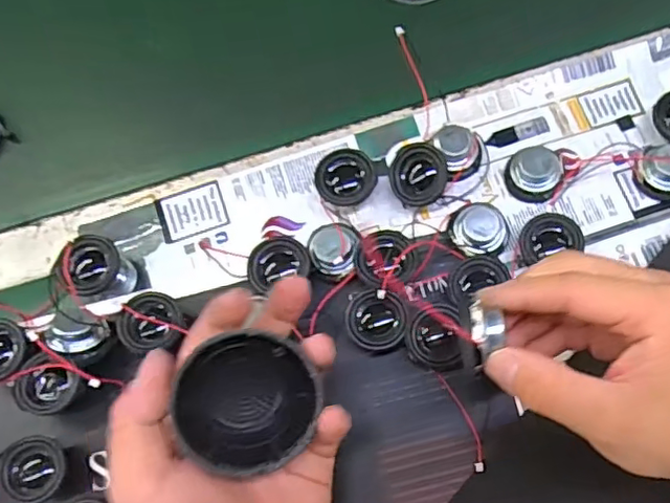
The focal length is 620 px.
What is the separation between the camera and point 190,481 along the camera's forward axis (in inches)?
9.90

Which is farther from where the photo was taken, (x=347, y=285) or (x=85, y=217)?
(x=85, y=217)

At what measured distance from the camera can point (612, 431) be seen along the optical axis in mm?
229

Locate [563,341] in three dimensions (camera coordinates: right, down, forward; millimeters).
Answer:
(111, 43, 286)

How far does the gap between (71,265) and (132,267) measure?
0.119 ft

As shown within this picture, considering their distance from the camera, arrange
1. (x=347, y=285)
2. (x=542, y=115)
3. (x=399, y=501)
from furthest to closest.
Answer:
(x=542, y=115), (x=347, y=285), (x=399, y=501)

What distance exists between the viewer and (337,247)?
0.362 m

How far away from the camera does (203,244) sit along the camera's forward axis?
39.8 cm

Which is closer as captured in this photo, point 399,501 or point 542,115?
point 399,501

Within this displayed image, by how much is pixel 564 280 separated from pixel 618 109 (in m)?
0.195

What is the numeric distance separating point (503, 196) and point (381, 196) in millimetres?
75

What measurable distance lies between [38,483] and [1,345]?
8.8 centimetres

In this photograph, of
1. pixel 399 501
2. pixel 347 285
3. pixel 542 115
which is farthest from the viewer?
pixel 542 115

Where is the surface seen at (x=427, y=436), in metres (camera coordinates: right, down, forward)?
(0.052, 0.103, 0.333)

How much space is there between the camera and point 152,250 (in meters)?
0.402

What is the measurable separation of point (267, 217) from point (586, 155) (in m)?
0.202

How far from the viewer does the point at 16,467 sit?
34.9 cm

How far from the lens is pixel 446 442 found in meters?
0.329

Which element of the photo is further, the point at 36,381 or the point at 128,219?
the point at 128,219

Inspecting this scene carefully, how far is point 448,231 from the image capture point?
1.205 feet

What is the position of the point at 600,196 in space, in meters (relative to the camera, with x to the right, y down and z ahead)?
(0.163, -0.034, 0.368)

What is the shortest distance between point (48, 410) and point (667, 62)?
1.408 feet

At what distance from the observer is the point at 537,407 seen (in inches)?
9.36
